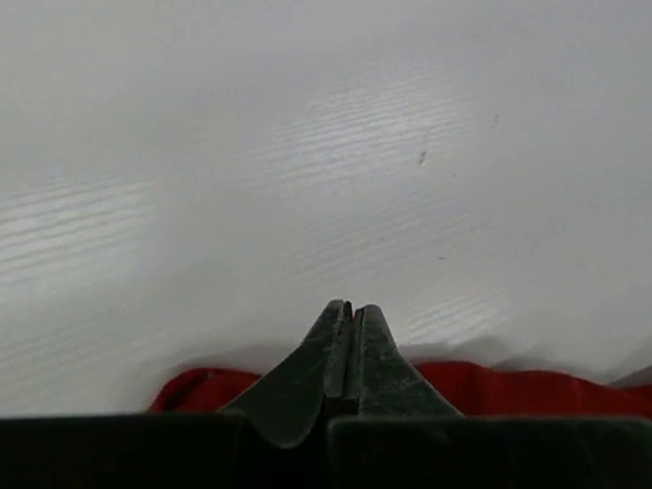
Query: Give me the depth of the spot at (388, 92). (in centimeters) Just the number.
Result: 25.7
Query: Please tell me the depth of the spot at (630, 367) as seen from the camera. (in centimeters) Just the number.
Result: 31.0
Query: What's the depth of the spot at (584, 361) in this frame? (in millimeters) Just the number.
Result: 301
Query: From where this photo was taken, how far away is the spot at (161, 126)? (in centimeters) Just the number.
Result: 23.7
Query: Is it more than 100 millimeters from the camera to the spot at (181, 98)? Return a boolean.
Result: true
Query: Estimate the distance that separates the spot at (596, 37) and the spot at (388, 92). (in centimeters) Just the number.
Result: 11.7
